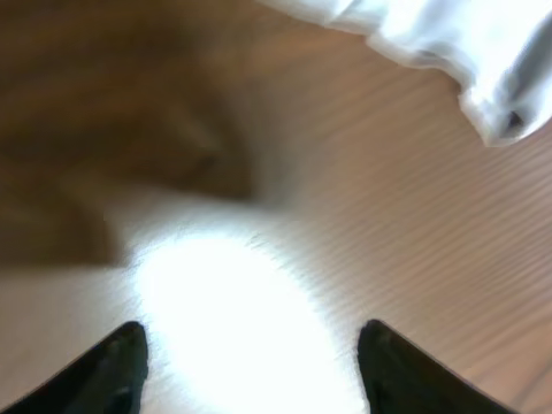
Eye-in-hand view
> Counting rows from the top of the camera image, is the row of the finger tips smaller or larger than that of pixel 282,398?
smaller
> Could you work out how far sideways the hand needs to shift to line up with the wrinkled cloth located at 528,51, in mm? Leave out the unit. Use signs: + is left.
-103
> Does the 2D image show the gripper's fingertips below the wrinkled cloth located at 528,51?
yes
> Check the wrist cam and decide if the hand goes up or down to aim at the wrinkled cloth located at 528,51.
up
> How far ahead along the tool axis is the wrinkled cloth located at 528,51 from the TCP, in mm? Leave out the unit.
79
